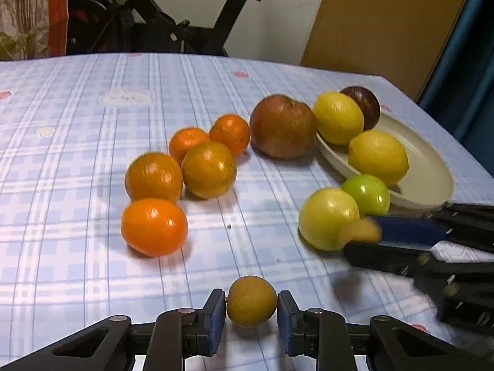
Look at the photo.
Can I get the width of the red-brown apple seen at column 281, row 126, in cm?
6.5 cm wide.

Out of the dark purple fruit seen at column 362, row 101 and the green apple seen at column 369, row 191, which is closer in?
the green apple

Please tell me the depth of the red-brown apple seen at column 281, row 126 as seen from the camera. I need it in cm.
The depth is 26.8 cm.

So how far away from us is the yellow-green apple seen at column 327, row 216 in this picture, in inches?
The yellow-green apple seen at column 327, row 216 sits about 8.4 in away.

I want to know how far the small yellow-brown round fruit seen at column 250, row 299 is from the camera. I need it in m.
About 0.144 m from the camera.

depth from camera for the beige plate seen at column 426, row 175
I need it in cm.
About 34.3 cm from the camera.

